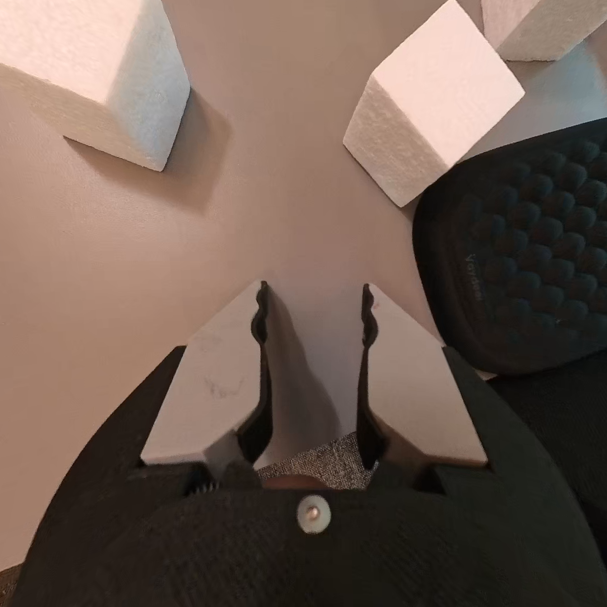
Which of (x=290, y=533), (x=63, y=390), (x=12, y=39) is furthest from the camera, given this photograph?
(x=63, y=390)

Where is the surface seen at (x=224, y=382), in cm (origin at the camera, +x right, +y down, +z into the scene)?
(-2.2, 2.2, 8.0)

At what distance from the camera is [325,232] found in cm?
16.0

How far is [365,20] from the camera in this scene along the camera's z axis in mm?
165

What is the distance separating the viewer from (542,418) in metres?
0.14

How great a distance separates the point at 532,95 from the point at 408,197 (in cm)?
11.3

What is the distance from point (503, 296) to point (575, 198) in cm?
7.0

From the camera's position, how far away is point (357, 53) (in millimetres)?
164

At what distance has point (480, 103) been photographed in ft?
0.39

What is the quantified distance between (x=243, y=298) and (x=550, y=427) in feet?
0.54

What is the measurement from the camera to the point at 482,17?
17.3 centimetres

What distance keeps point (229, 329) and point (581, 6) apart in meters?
0.23

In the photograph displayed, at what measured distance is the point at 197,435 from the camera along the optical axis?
67mm

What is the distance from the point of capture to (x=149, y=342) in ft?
0.49

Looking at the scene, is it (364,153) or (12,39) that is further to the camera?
(364,153)

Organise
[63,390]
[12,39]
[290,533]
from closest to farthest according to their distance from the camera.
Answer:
[290,533] → [12,39] → [63,390]

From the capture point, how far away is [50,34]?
0.334 feet

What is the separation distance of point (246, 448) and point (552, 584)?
0.196 ft

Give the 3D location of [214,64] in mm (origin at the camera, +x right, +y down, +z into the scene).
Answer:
(-46, -123, 156)

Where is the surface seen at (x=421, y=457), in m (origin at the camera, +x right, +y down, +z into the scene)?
(0.026, 0.033, 0.060)

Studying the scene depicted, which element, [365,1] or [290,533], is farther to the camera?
[365,1]

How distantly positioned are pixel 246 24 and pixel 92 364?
0.19 m

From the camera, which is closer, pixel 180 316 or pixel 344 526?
pixel 344 526
